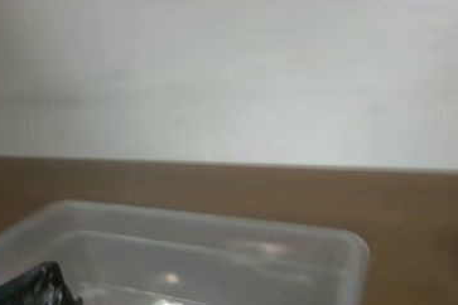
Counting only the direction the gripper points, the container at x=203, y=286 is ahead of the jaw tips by 21.1 centimetres.
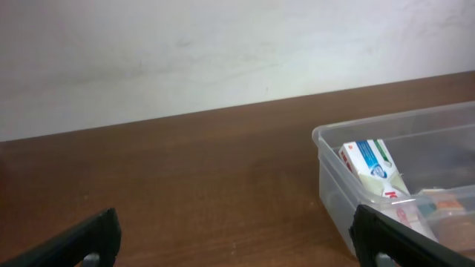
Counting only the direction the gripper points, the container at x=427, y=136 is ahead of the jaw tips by 21.4 centimetres.
